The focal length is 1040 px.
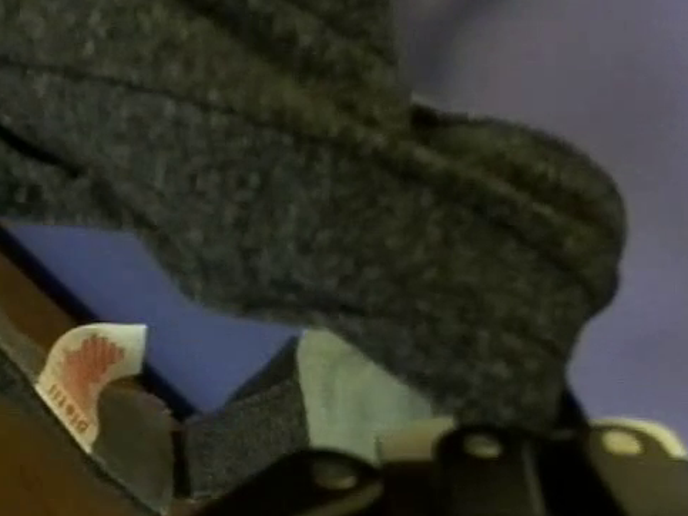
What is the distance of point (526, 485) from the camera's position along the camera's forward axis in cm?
11.9

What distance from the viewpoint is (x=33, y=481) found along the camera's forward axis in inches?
17.47

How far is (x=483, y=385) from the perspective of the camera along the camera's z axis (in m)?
0.133

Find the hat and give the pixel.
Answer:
[37, 12]

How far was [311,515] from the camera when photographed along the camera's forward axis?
0.111m

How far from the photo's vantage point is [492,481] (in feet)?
0.395
